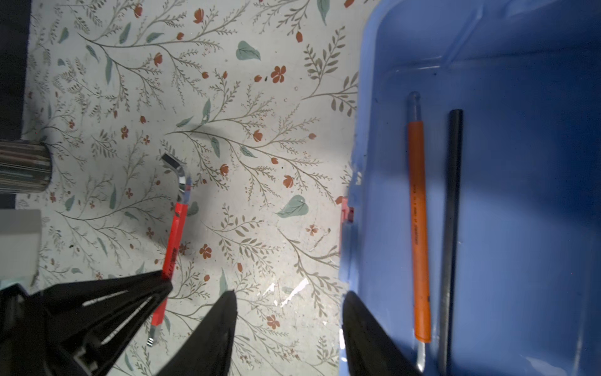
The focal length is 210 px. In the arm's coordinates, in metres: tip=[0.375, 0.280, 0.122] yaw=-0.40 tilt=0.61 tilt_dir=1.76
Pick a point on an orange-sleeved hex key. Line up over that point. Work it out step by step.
Orange-sleeved hex key: pixel (420, 228)
Where the gripper would land: (330, 244)
Error right in the image ≈ 0.072 m
Error up in the image ≈ 0.020 m
Image right, in the arm's axes = (cos(yaw), sin(yaw)) = (cos(-0.40), sin(-0.40)) = (0.921, -0.389)
Image up, in the arm's axes = (-sin(yaw), cos(yaw)) = (0.389, 0.921)
Move = error right × image right + error up × image up = 0.072 × (0.921, -0.389) + 0.020 × (0.389, 0.921) = (0.074, -0.010) m
Goal = tip + move = (0.375, 0.280) + (0.074, -0.010) = (0.449, 0.270) m
Distance to move = √(0.074² + (-0.010)²) = 0.075 m
Already lined up (within 0.02 m)? 0.075 ≥ 0.02, so no
